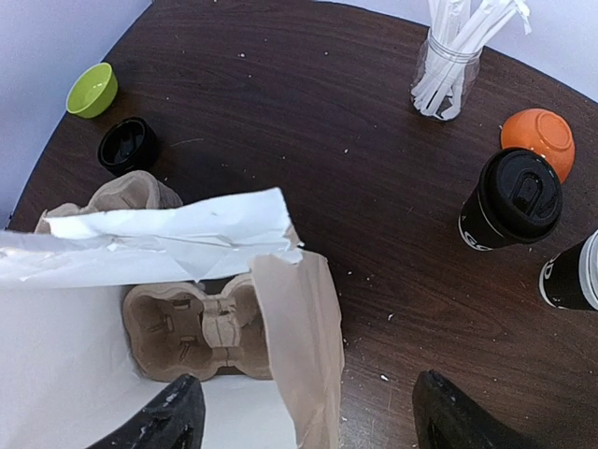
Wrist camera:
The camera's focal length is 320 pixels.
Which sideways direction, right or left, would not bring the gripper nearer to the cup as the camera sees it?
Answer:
left
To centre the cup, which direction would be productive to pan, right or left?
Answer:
right
